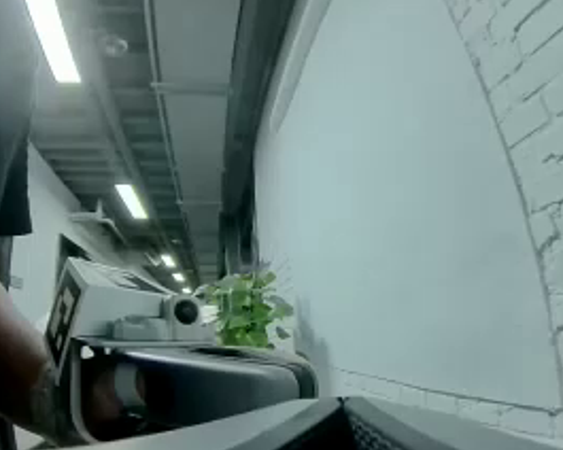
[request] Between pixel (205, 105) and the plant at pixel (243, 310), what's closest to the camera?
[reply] Between the plant at pixel (243, 310) and pixel (205, 105), the nearer to the camera turns out to be the plant at pixel (243, 310).
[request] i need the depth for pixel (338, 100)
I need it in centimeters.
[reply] In camera coordinates, pixel (338, 100) has a depth of 117.5 cm.
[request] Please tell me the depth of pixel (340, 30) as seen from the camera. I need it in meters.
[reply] From the lens, pixel (340, 30) is about 1.160 m away.
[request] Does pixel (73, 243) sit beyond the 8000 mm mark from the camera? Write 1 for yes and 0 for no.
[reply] 0
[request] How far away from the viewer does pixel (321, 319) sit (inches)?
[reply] In camera coordinates, pixel (321, 319) has a depth of 52.7 in.
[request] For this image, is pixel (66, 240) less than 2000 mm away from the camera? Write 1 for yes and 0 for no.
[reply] 0
